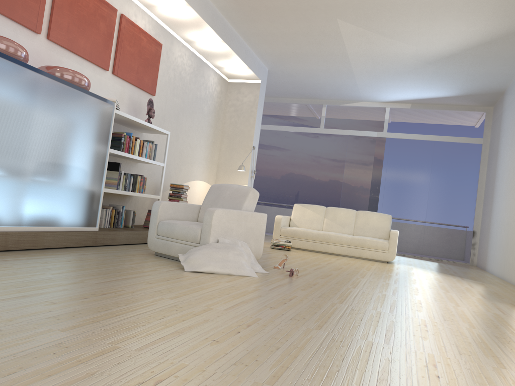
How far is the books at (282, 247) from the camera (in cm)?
758.2
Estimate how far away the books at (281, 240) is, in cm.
758.6
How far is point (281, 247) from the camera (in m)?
7.572
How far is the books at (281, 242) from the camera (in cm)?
758.5
